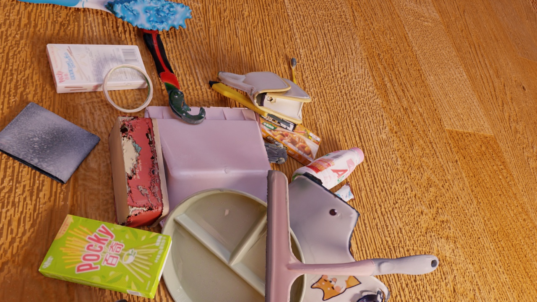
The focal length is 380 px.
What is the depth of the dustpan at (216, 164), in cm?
69.5
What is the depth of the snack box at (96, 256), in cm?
53.9
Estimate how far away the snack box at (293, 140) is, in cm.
83.6
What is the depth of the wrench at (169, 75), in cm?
74.2
